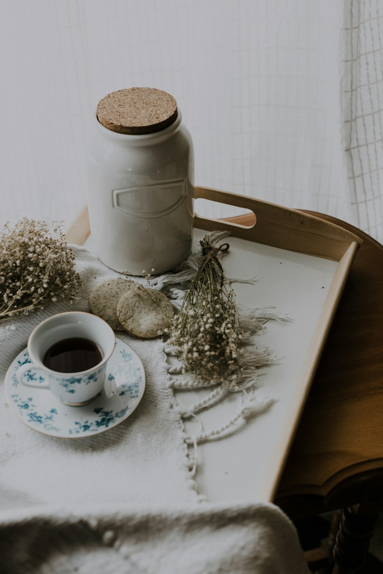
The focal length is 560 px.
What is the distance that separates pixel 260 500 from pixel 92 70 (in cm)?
112

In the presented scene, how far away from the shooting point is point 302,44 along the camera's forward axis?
1416 millimetres

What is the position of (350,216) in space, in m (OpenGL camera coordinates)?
(0.47, 0.21, -1.67)

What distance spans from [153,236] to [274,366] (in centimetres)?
29

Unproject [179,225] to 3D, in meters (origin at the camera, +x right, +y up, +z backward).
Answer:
(-0.02, 0.10, -0.94)

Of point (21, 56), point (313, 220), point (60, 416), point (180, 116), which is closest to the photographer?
point (60, 416)

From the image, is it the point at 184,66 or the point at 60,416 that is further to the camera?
the point at 184,66

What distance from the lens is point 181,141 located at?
863 millimetres

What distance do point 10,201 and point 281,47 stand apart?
2.78 ft

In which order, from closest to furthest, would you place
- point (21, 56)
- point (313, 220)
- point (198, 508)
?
point (198, 508) → point (313, 220) → point (21, 56)

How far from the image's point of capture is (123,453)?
0.71 m

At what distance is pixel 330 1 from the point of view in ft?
4.39

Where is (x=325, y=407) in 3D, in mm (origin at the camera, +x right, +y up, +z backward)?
(192, -172, -802)

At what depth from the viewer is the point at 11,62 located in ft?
4.45

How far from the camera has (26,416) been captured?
28.9 inches

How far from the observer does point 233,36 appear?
1.39 m

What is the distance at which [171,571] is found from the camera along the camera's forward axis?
22.8 inches

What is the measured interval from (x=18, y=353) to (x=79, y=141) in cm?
82

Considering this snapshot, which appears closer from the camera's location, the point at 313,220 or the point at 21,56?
the point at 313,220

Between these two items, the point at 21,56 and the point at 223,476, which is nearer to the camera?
the point at 223,476

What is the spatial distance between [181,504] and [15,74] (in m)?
1.17

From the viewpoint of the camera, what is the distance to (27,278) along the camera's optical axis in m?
0.81

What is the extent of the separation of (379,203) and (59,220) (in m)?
0.98
